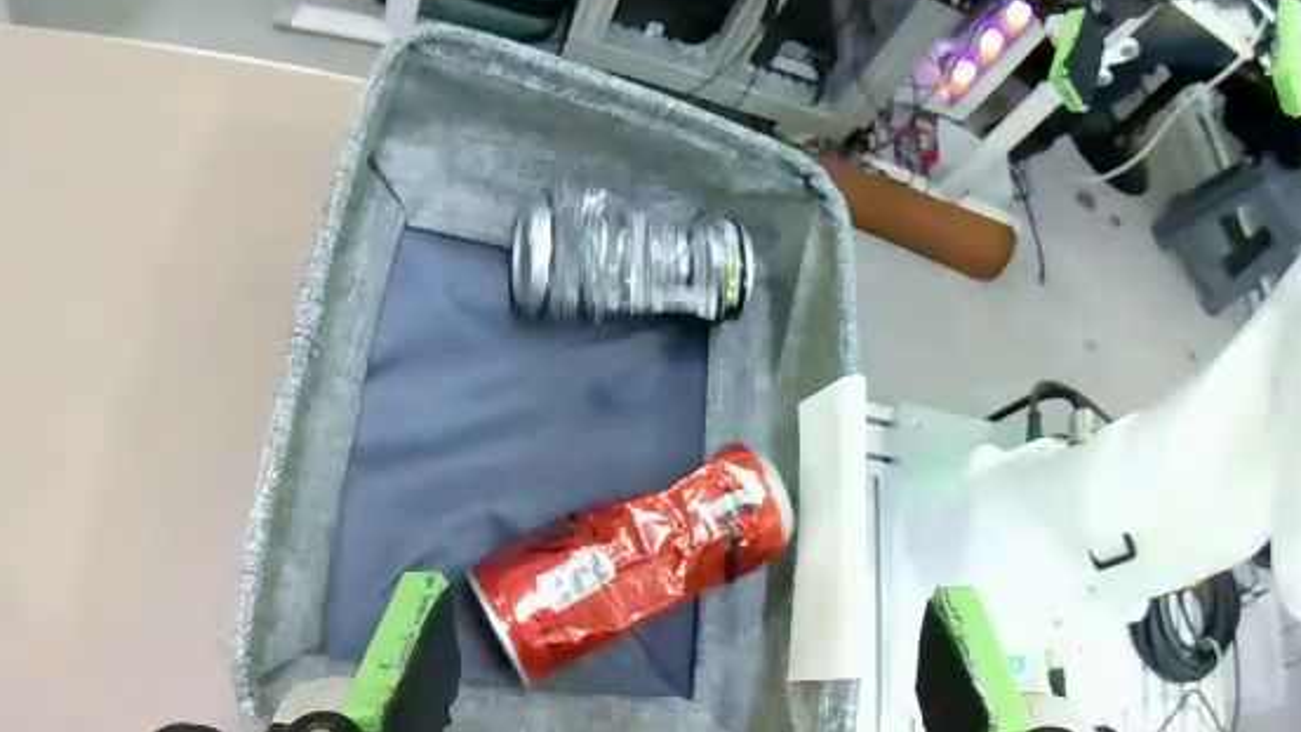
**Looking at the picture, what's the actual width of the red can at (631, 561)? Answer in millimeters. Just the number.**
47

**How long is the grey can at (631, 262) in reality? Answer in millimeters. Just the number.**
125

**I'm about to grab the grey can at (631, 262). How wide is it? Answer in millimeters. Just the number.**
55

